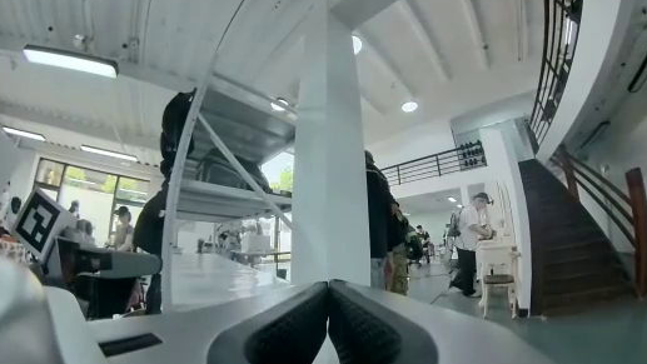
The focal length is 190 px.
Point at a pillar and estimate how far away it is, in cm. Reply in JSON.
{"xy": [332, 151], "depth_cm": 69.7}
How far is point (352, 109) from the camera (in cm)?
86.5
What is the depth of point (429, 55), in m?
4.542
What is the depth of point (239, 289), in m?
0.714
